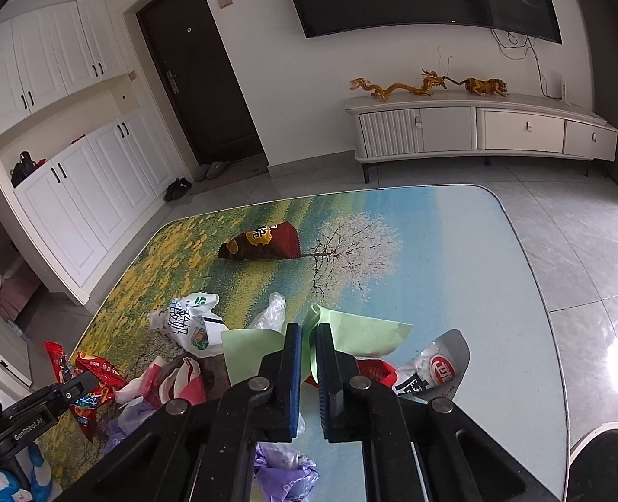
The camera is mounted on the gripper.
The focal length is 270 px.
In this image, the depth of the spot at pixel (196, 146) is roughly 2.3 metres.
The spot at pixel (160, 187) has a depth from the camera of 2.1 metres.
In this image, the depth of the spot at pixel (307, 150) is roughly 1.6 metres.
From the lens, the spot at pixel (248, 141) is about 2.2 metres away.
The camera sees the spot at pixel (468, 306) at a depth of 0.2 metres.
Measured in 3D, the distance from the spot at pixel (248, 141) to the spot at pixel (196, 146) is 0.6 metres.
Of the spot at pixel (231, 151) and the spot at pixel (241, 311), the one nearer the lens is the spot at pixel (241, 311).
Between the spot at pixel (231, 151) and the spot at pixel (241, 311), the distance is 2.4 metres.
